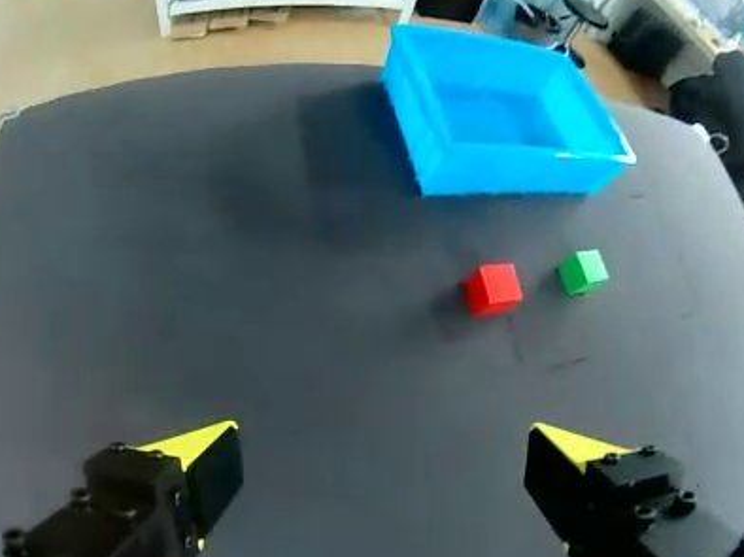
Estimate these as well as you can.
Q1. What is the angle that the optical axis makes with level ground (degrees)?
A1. 64 deg

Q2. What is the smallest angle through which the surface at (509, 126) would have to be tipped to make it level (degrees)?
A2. 2 deg

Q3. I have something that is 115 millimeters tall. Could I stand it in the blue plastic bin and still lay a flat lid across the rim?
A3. no

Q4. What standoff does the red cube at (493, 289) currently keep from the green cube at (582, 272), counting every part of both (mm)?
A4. 67 millimeters

